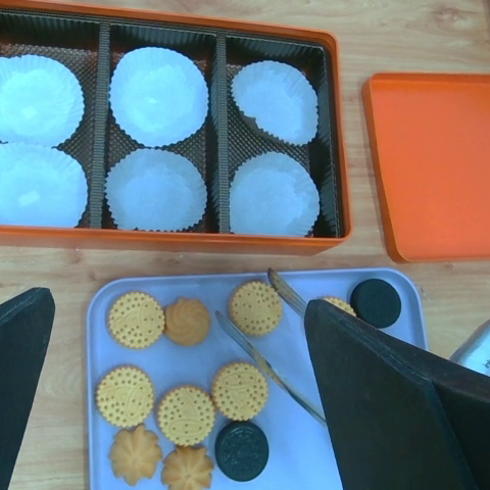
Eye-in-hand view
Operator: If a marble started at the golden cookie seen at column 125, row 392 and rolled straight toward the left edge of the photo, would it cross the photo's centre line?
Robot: no
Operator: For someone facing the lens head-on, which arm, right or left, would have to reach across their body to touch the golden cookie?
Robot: left
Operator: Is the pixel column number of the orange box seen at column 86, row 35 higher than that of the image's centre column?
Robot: no
